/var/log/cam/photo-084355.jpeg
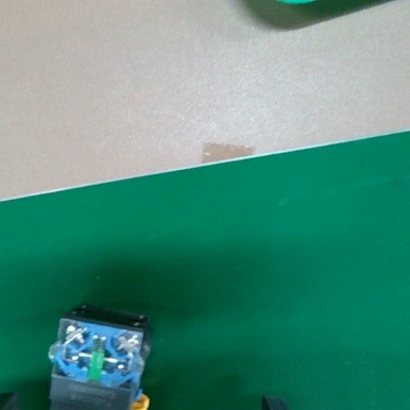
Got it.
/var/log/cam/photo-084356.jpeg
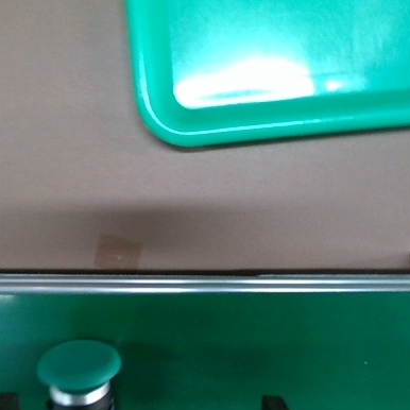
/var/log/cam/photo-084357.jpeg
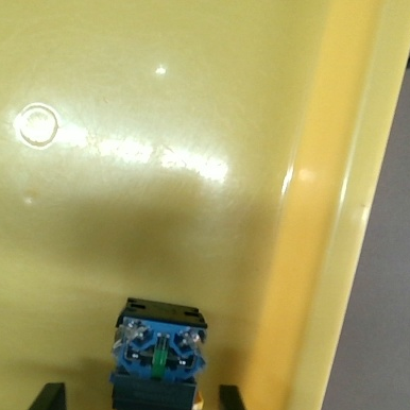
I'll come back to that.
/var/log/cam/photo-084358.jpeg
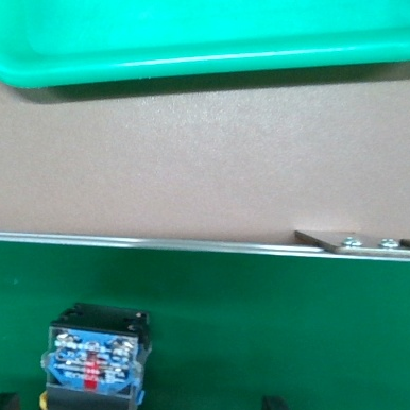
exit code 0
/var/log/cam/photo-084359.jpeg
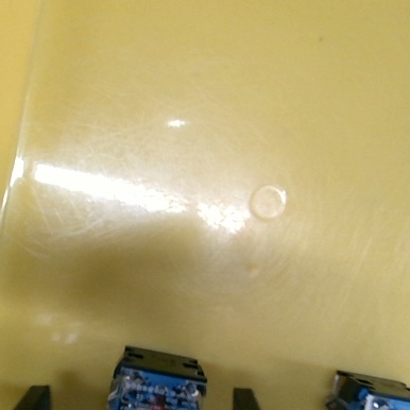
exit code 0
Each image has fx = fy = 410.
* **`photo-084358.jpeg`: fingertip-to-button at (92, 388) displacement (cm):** 1.7 to the left, 1.5 up and 1.7 back
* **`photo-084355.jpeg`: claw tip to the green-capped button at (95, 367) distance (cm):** 2.7
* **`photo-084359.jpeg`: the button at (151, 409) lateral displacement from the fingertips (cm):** 0.3 to the right
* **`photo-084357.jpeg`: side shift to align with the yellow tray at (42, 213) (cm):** 4.3 to the left
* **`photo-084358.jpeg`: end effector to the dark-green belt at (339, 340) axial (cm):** 0.6
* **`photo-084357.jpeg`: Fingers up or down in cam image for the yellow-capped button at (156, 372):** up
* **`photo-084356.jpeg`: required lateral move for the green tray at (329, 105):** right
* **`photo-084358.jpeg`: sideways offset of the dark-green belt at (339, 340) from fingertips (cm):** 7.9 to the right
